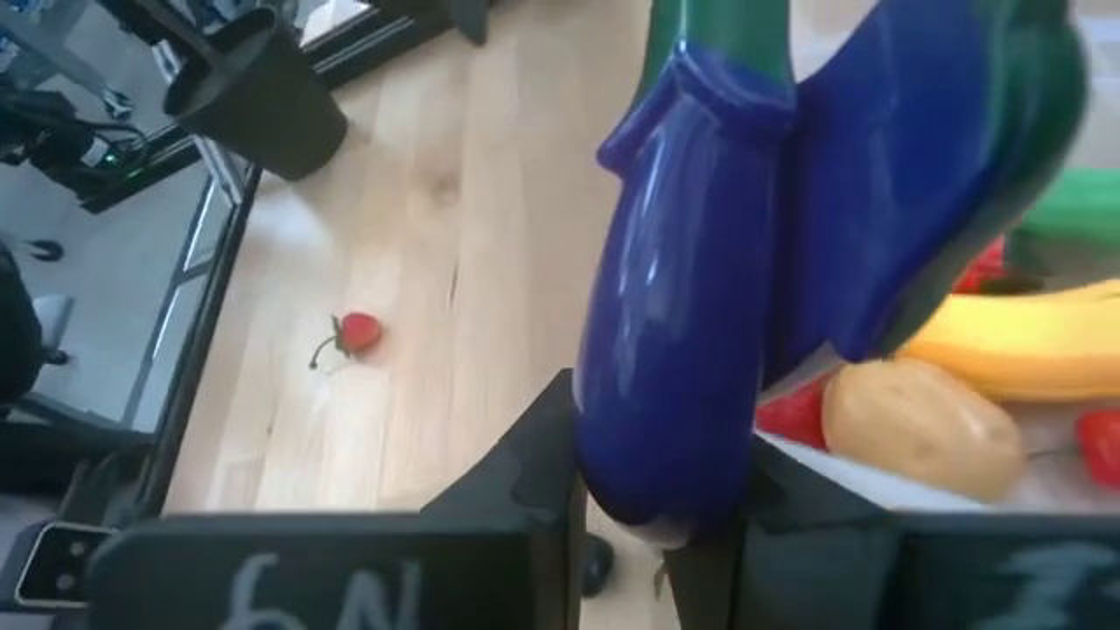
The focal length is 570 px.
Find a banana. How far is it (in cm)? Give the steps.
Position in the image: (1028, 347)
Edge pixels: (1007, 298), (1016, 399)
Size in pixels = sqrt((1016 - 1007)^2 + (399 - 298)^2) = 101 px
Real size: about 3.4 cm
Depth = focal length * real size / size in pixels = 570 * 3.4 / 101 = 19.2 cm
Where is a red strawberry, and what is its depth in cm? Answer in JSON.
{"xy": [356, 338], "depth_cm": 35.2}
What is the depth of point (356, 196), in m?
0.447
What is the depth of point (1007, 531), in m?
0.034
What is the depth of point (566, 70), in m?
0.403
